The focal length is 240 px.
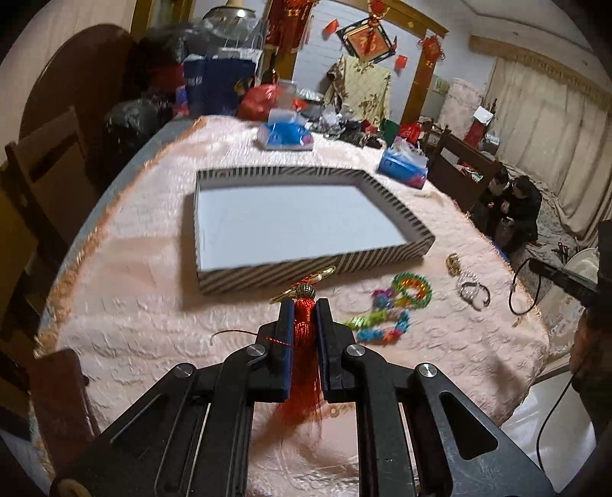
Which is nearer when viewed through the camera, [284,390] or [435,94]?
[284,390]

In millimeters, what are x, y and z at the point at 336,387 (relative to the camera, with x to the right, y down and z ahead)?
(10, 42, 63)

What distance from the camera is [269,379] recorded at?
67 millimetres

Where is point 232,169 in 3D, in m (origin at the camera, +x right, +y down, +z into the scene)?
(-0.118, -0.136, 0.371)

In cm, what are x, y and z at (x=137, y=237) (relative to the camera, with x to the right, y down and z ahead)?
(-22.3, -1.7, 26.2)

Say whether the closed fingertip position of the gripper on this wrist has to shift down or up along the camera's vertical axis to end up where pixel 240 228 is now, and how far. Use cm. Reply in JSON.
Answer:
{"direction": "up", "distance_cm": 6.4}

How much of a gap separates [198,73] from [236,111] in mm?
234

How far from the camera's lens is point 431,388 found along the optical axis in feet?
0.177

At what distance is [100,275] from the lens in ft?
0.676

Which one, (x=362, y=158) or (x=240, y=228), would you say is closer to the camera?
(x=240, y=228)

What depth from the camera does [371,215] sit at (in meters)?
0.397

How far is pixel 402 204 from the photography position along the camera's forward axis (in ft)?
1.252

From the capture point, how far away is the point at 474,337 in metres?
0.238

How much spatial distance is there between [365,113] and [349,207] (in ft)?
9.798

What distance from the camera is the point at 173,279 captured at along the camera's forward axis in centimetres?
23.1

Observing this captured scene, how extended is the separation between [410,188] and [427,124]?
3206 millimetres

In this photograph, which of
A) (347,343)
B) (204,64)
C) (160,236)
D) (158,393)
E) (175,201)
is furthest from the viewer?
(204,64)

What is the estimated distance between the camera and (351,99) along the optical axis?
8.274 feet

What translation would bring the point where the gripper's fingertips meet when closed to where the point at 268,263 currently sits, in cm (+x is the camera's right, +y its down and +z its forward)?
(-3.2, -2.2, 9.4)

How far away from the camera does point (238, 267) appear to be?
214 millimetres

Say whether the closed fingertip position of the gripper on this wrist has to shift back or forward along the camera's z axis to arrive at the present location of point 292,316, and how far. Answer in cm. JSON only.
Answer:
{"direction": "back", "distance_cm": 2.8}

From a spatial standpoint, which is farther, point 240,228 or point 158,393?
point 240,228

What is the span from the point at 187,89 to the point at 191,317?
2.867 feet

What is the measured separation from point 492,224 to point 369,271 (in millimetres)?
2527

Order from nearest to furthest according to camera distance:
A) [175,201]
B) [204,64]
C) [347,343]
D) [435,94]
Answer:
[347,343] → [175,201] → [204,64] → [435,94]

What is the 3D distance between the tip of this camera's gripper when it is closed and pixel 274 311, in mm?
108

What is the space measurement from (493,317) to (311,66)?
9.954ft
